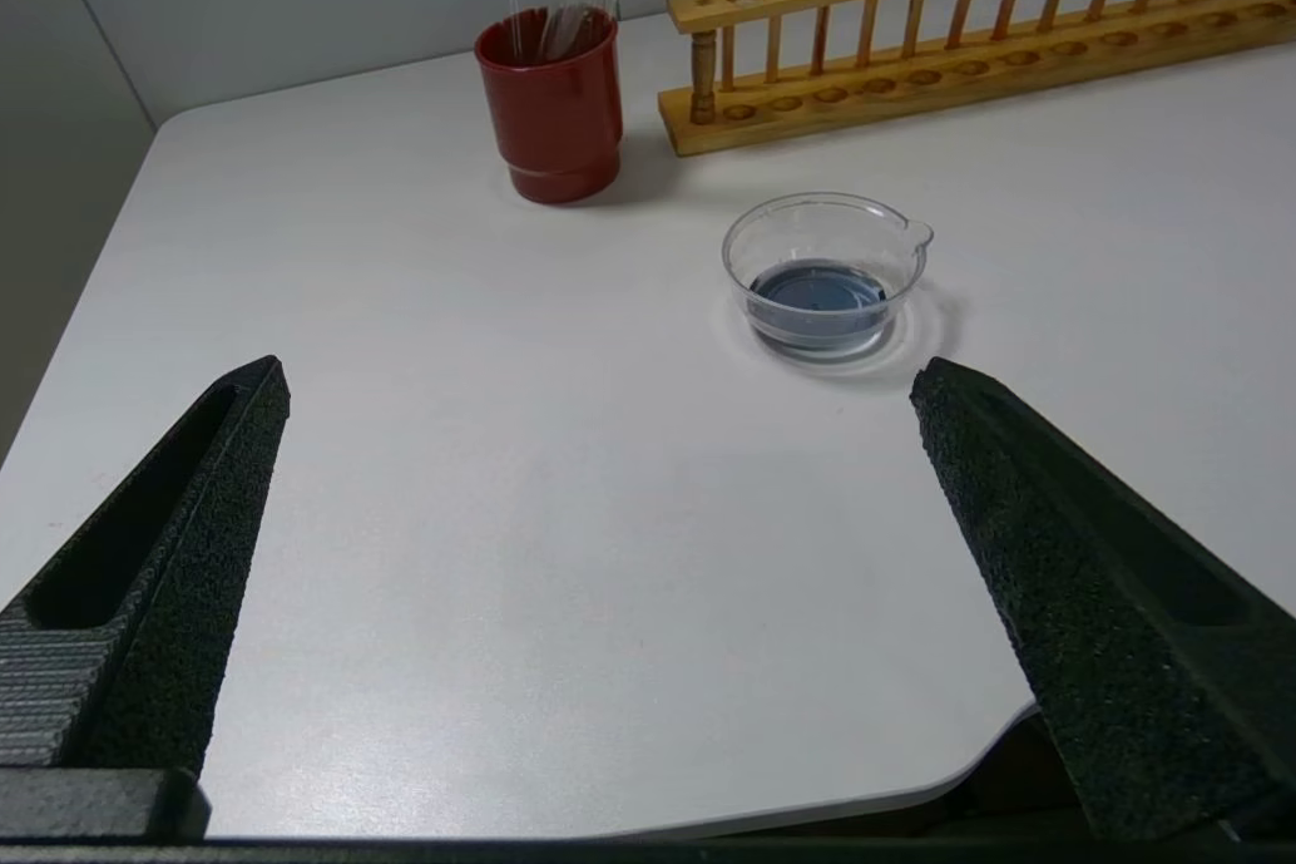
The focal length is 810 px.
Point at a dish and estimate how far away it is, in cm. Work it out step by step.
Location: (825, 211)
Endpoints: (729, 229), (899, 308)
Size in the image = √((899 - 729)² + (308 - 229)²) = 187 px
Actual size ≈ 8.9 cm
Depth = focal length · actual size / size in the image = 810 · 8.9 / 187 = 38.6 cm
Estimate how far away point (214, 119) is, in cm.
65.8
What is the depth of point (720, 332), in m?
0.394
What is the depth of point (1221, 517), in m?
0.287
